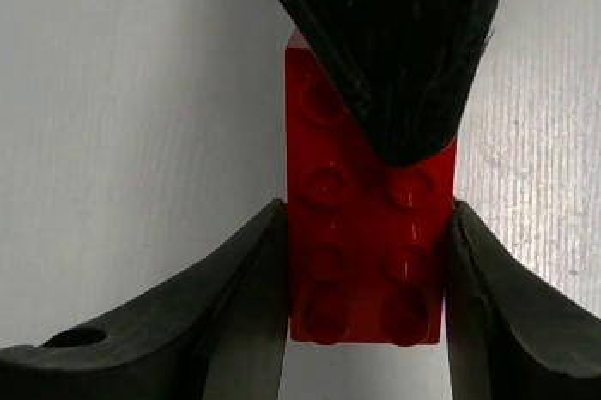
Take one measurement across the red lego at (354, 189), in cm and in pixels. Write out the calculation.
Actual size ≈ 3.1 cm
Edges: (289, 189), (452, 189)
Size in pixels = 452 − 289 = 163 px
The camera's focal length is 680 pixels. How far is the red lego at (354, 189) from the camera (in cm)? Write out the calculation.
Distance = focal length × actual size ÷ size in pixels = 680 × 3.1 ÷ 163 = 12.9 cm
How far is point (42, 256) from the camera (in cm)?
27.3
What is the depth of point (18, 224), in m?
0.275
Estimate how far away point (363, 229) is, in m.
0.129
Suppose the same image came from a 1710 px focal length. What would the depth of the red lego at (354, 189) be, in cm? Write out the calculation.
Distance = focal length × actual size ÷ size in pixels = 1710 × 3.1 ÷ 163 = 32.5 cm
